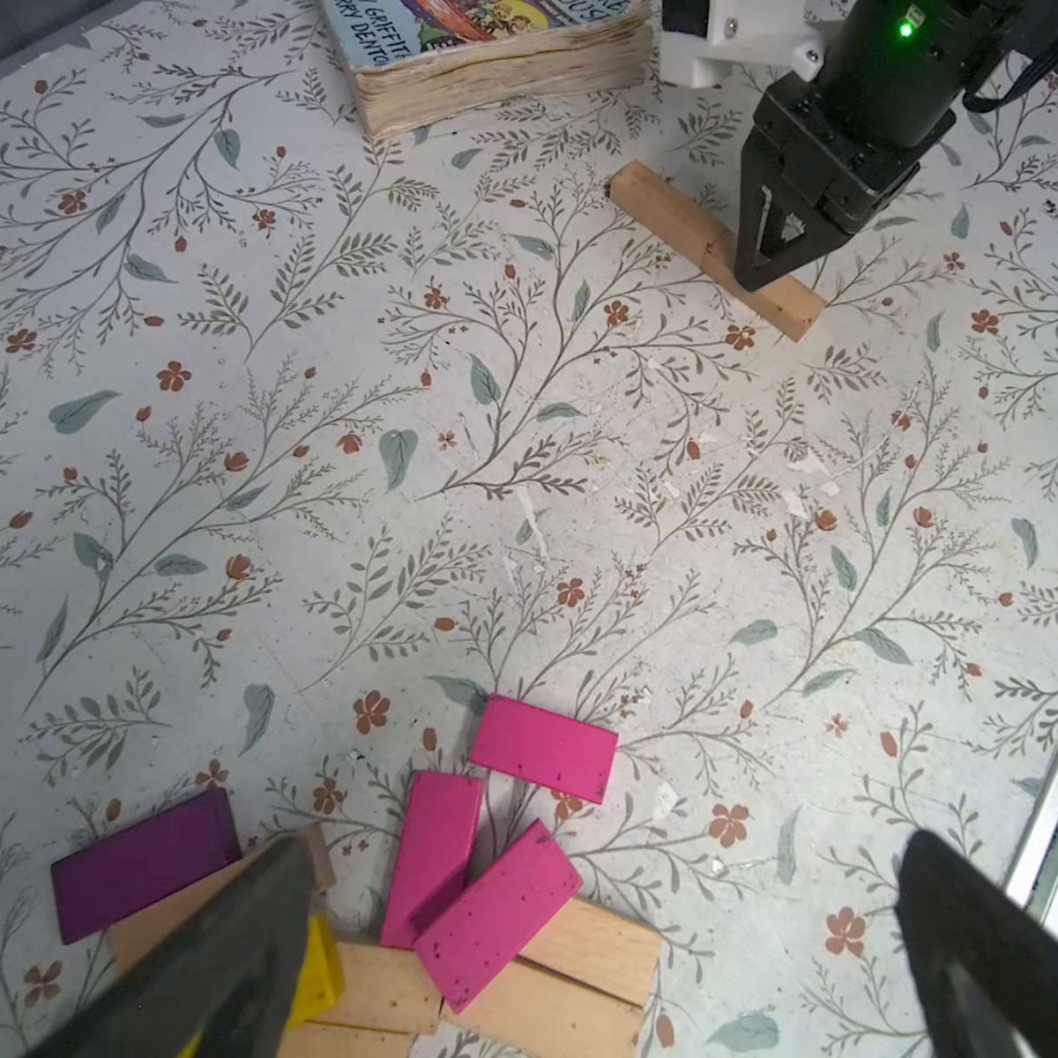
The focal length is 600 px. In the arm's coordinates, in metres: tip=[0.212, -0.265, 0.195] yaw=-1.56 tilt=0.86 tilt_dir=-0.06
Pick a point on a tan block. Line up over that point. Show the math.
Tan block: at (593, 945)
Spot straight below the gripper: (567, 815)
Gap right in the picture: about 0.011 m
Gap up in the picture: about -0.044 m
Picture right, in the arm's axes = (cos(yaw), sin(yaw)) = (cos(-1.56), sin(-1.56)) = (0.011, -1.000)
Picture up, in the arm's axes = (-sin(yaw), cos(yaw)) = (1.000, 0.011)
Move = gap right * picture right + gap up * picture up = 0.011 * (0.011, -1.000) + (-0.044) * (1.000, 0.011) = (-0.044, -0.011) m
New position = tip + move = (0.212, -0.265) + (-0.044, -0.011) = (0.168, -0.276) m
Length of the move = sqrt((-0.044)^2 + (-0.011)^2) = 0.045 m
Lined up before moving (within 0.02 m)? 0.045 >= 0.02, so no
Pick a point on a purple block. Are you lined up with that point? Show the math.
Purple block: at (170, 850)
Spot straight below the gripper: (567, 815)
Gap right in the picture: about -0.156 m
Gap up in the picture: about -0.010 m
Picture right, in the arm's axes = (cos(yaw), sin(yaw)) = (cos(-1.56), sin(-1.56)) = (0.011, -1.000)
Picture up, in the arm's axes = (-sin(yaw), cos(yaw)) = (1.000, 0.011)
Move = gap right * picture right + gap up * picture up = -0.156 * (0.011, -1.000) + (-0.010) * (1.000, 0.011) = (-0.012, 0.156) m
New position = tip + move = (0.212, -0.265) + (-0.012, 0.156) = (0.200, -0.109) m
Length of the move = sqrt((-0.012)^2 + 0.156^2) = 0.156 m
Lined up (within 0.02 m)? 0.156 >= 0.02, so no
